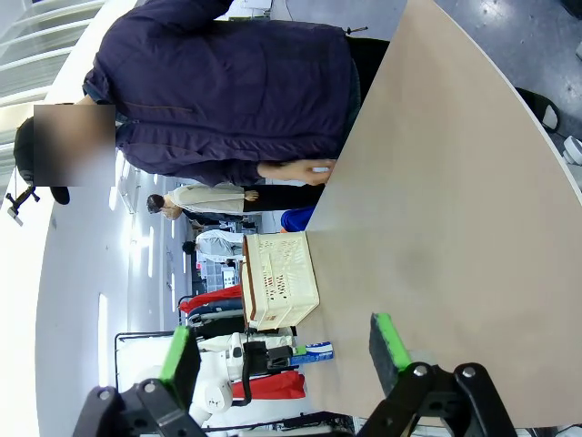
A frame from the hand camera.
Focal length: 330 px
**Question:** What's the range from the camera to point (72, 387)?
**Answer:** roughly 218.1 centimeters

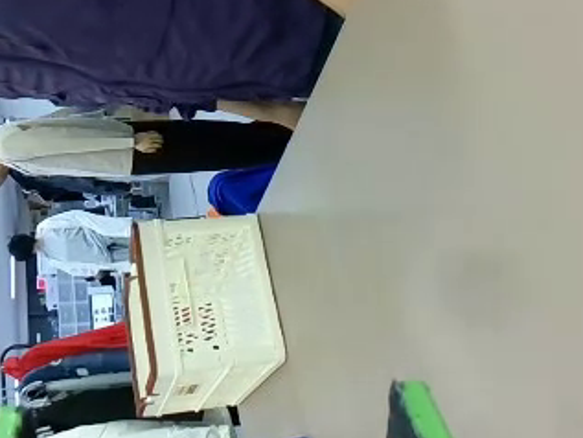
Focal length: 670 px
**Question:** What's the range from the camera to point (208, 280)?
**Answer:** roughly 100.8 centimeters

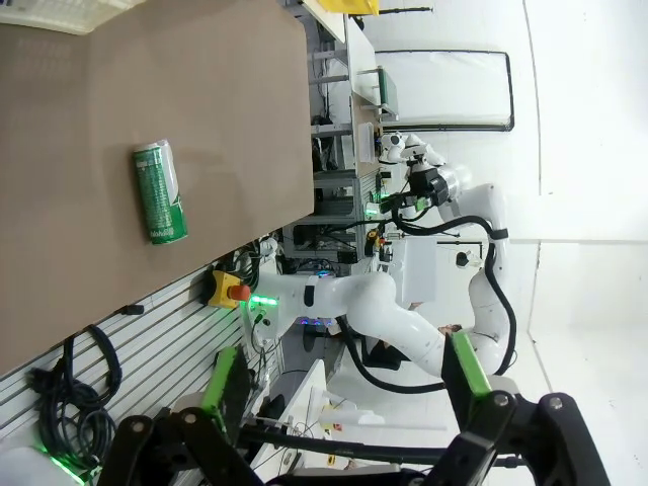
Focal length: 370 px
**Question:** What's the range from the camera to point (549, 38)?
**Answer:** roughly 328.9 centimeters

